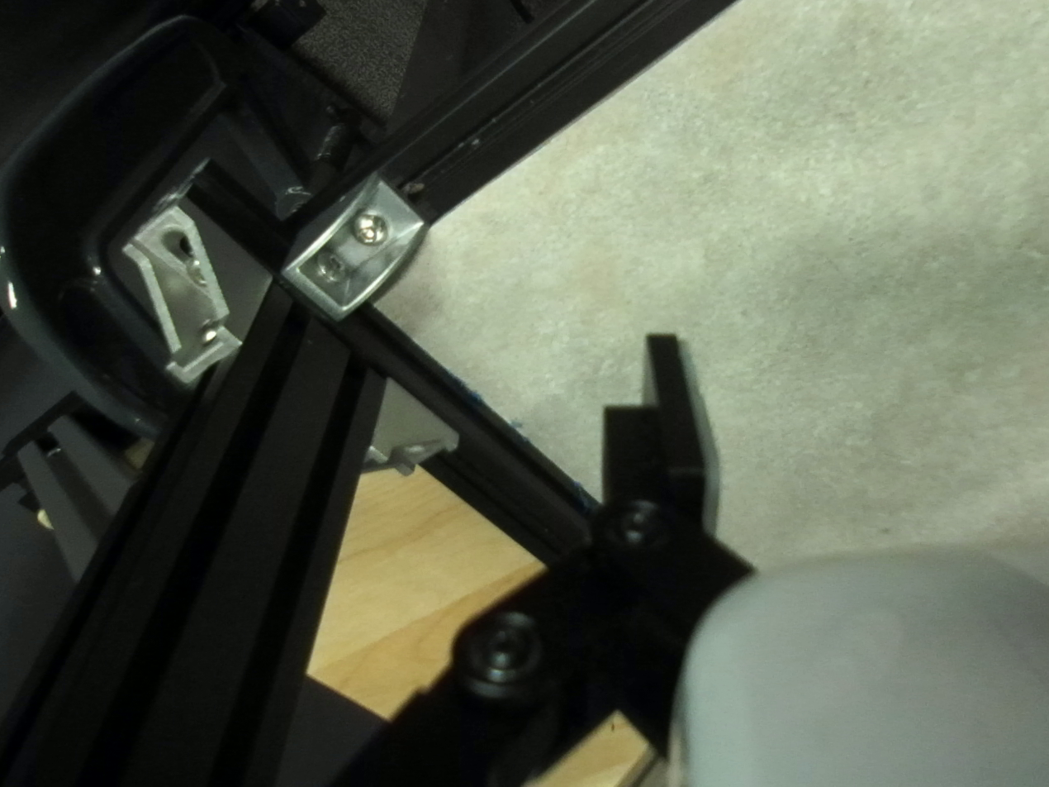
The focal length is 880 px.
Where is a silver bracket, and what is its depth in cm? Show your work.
Location: (355, 242)
Opposite edges: (305, 294), (402, 200)
Span in pixels = √((402 - 305)² + (294 - 200)²) = 135 px
Real span ≈ 3.4 cm
Distance from the camera = focal length × real span / span in pixels = 880 × 3.4 / 135 = 22.2 cm
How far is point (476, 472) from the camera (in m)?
0.262
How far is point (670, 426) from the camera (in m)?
0.119
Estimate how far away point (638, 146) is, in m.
0.218
